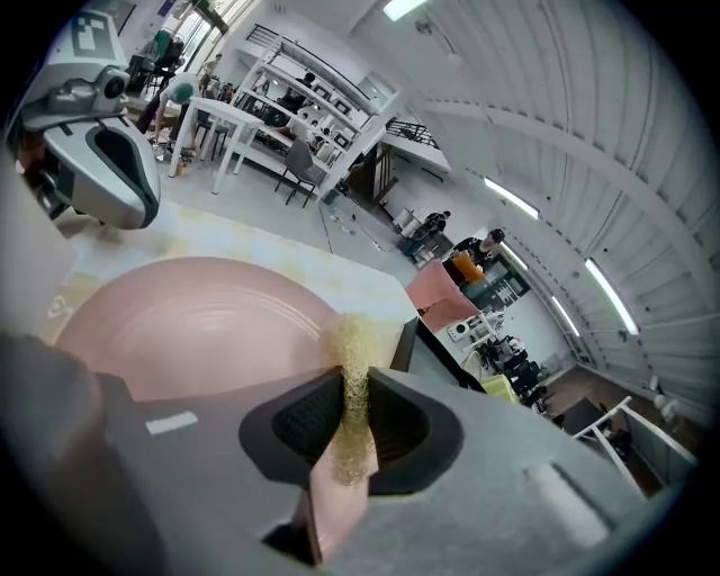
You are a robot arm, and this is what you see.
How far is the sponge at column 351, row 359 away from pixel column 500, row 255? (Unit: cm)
619
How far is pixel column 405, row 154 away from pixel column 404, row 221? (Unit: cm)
254
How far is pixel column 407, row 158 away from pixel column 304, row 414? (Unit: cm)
692
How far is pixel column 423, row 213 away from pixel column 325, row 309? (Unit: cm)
573
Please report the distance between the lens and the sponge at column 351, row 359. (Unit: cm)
10
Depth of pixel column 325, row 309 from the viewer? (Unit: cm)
18
